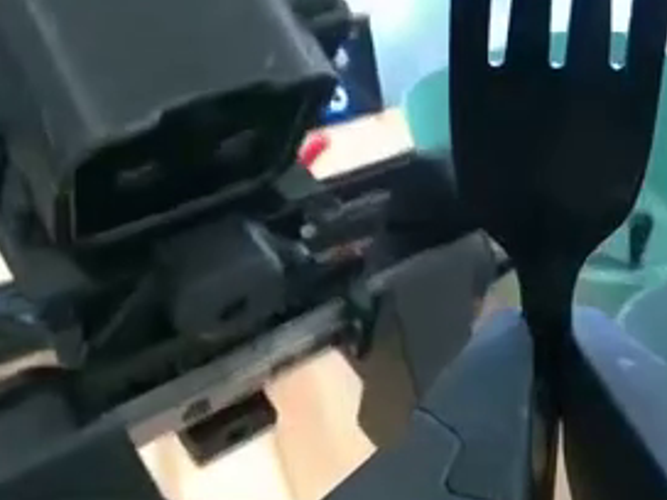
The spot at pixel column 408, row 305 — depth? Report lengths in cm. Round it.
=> Approximately 17 centimeters.
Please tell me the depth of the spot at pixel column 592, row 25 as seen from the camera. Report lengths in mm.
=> Approximately 89 millimeters.
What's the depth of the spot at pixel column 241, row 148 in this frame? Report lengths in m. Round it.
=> 0.15 meters, roughly.
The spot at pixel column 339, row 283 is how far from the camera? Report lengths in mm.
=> Looks like 184 millimeters.
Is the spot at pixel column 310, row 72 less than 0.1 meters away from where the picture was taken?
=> No.
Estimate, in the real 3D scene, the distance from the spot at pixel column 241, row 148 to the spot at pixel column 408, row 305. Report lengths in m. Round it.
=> It's about 0.05 meters.
